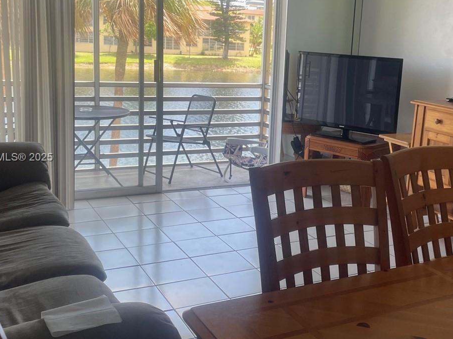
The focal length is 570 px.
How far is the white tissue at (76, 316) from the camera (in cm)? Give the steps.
Endpoints: (45, 325), (115, 308)
True span ≈ 19.5 cm
Span in the image = √((115 − 45)² + (325 − 308)²) = 72 px
Distance = focal length × true span / span in the image = 570 × 19.5 / 72 = 154.4 cm
